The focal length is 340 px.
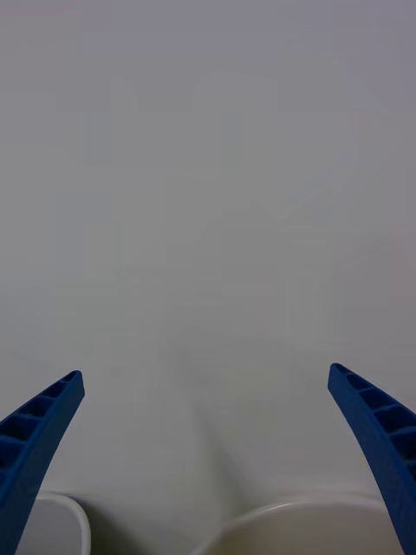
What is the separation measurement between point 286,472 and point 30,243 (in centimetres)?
22.2

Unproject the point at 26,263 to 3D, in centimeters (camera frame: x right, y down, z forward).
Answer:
(-12.5, -1.0, 23.4)

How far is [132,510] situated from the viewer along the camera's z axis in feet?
0.837

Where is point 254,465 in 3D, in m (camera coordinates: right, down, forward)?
(0.030, 0.117, 0.212)

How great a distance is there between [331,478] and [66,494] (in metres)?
0.214

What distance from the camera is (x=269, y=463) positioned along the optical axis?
208 millimetres

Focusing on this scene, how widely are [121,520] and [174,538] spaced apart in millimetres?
45

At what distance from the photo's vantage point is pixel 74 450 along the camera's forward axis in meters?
0.258

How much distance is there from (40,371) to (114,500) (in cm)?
11.5

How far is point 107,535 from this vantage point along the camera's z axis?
27.2 cm

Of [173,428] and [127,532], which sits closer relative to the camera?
[173,428]

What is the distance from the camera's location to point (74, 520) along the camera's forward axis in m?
0.265

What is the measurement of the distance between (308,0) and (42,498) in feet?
1.247

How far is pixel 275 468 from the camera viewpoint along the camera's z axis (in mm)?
208

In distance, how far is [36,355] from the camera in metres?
0.247

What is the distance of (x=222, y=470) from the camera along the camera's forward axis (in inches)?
8.67

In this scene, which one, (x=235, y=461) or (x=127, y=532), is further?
(x=127, y=532)

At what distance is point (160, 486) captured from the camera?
0.241 m

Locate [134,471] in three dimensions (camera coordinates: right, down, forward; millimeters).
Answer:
(-52, 140, 245)
